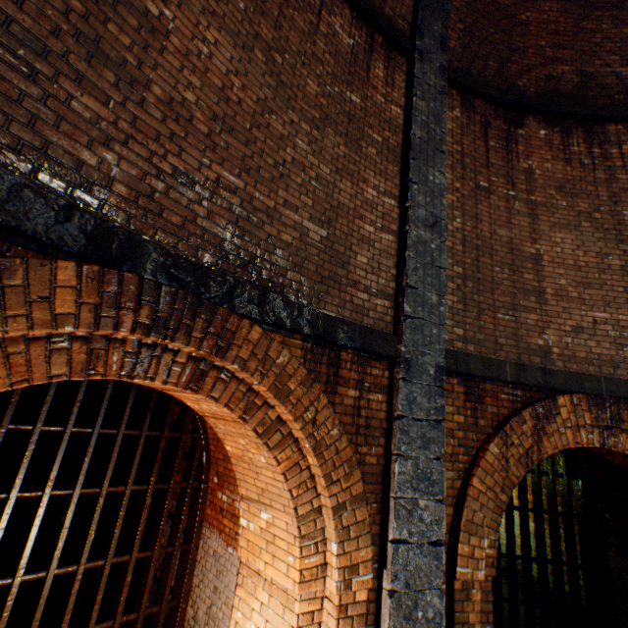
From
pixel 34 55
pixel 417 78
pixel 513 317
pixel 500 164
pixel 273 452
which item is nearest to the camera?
pixel 34 55

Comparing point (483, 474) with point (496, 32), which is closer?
point (483, 474)

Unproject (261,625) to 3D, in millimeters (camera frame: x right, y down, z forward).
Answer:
(-477, 2833, 2855)

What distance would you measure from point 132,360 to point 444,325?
358 cm

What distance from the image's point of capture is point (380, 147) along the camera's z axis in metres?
4.39

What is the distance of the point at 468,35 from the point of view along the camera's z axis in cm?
588

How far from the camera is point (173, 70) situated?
8.36 ft

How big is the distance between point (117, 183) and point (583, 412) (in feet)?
18.7

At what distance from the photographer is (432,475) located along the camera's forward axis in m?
3.35

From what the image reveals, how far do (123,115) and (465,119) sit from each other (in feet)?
17.8

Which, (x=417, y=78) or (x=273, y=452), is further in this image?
(x=417, y=78)

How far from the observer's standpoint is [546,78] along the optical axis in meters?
5.99

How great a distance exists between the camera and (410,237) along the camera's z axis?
4.00 metres

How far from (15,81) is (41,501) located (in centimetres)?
423

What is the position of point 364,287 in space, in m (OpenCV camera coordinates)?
(0.60, -0.31, 3.73)

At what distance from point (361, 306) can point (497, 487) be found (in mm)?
2637

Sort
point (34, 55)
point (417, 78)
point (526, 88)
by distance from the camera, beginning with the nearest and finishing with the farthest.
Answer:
point (34, 55) < point (417, 78) < point (526, 88)

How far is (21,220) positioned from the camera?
5.43ft

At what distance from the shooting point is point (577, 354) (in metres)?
4.47

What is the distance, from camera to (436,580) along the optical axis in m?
3.09

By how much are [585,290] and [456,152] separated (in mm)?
2925

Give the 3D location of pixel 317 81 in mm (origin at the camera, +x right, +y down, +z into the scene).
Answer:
(43, -2873, 3887)

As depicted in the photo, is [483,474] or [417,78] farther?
[417,78]
